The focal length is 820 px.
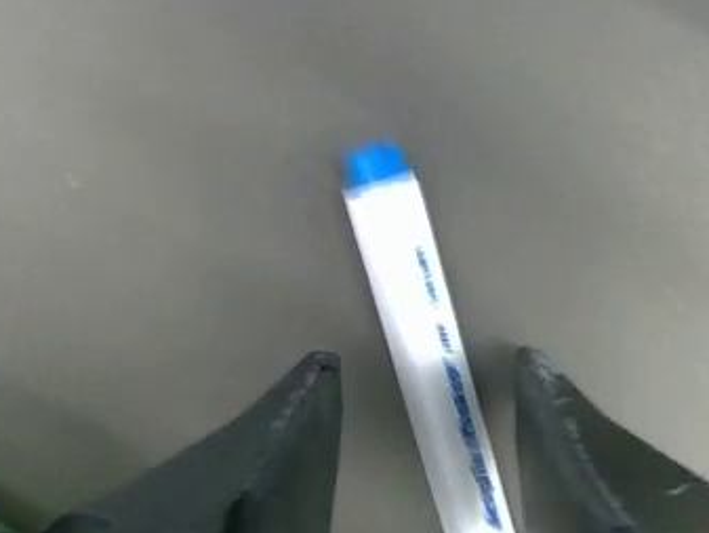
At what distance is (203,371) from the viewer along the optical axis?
16.3cm

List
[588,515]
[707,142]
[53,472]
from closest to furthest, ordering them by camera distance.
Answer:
1. [588,515]
2. [707,142]
3. [53,472]

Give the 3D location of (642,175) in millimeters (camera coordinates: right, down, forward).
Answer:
(49, -16, 137)

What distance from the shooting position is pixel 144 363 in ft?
0.54

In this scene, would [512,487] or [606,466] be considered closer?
[606,466]

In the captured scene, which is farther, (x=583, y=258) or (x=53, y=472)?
(x=53, y=472)

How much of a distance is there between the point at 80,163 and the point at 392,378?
72 millimetres

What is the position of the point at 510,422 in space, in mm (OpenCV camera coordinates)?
(29, 29, 152)

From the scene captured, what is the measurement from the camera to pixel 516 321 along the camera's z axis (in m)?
0.15

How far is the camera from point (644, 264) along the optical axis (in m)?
0.14

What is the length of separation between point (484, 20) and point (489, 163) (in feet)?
0.08

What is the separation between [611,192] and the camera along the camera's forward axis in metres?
0.14

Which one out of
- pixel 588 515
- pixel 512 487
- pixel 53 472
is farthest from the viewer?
pixel 53 472

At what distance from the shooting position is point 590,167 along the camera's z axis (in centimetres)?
13.9

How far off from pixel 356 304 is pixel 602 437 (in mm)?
63

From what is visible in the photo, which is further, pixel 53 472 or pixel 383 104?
pixel 53 472

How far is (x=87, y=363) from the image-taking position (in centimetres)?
16.8

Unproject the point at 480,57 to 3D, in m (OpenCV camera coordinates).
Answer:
(0.022, -0.036, 0.139)

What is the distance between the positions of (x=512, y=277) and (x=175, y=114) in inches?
2.69

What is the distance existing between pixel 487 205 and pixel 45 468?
0.352 ft

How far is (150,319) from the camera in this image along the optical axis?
0.536 ft

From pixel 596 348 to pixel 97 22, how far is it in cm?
10.8

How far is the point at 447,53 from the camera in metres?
0.14
